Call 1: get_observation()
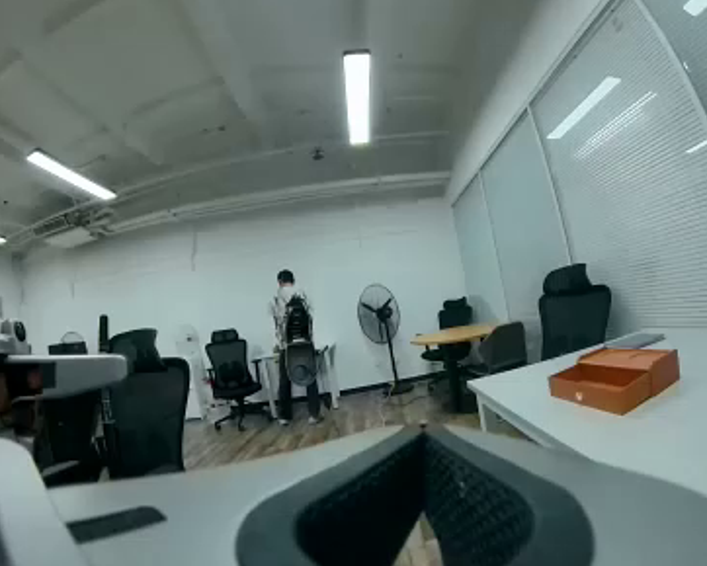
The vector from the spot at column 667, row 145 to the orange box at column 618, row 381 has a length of 1.12 m.
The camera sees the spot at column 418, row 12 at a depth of 2.18 m.
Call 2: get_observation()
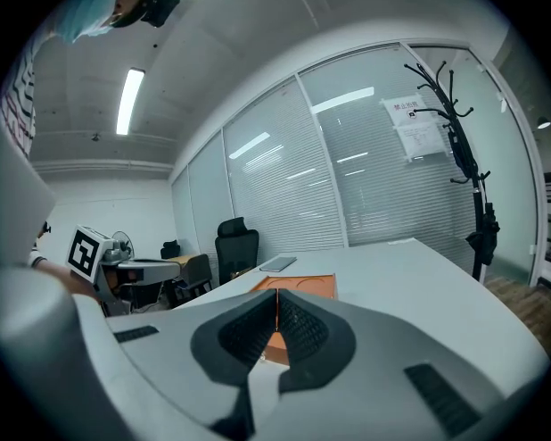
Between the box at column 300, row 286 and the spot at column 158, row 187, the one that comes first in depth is the box at column 300, row 286.
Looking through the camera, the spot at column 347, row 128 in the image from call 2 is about 0.82 m away.
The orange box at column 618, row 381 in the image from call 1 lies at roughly 0.55 m from the camera.
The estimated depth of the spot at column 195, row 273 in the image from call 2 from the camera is 1.51 m.
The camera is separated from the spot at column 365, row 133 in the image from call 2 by 0.76 m.
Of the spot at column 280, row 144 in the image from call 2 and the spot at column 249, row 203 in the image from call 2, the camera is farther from the spot at column 249, row 203 in the image from call 2.
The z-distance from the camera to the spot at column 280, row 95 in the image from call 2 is 1.07 m.
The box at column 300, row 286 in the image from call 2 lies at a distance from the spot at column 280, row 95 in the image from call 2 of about 1.60 m.
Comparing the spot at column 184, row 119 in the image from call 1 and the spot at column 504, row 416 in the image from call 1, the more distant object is the spot at column 184, row 119 in the image from call 1.
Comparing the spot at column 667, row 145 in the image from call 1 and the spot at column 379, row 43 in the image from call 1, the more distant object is the spot at column 379, row 43 in the image from call 1.
